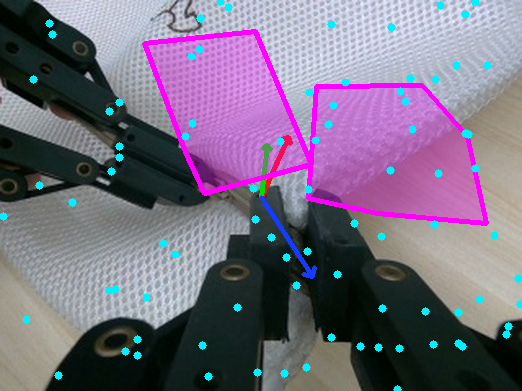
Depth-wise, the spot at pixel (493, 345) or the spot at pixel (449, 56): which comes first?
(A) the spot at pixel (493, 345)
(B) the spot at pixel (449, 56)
A

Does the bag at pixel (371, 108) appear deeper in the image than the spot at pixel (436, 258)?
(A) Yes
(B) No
B

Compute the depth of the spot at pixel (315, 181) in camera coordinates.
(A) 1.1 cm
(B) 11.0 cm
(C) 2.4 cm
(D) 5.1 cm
B

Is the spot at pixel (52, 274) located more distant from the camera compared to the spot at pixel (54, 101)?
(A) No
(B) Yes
B

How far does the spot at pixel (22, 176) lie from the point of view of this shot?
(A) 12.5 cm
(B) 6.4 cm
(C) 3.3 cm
A

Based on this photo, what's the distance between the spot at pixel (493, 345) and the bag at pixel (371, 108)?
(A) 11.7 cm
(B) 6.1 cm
A

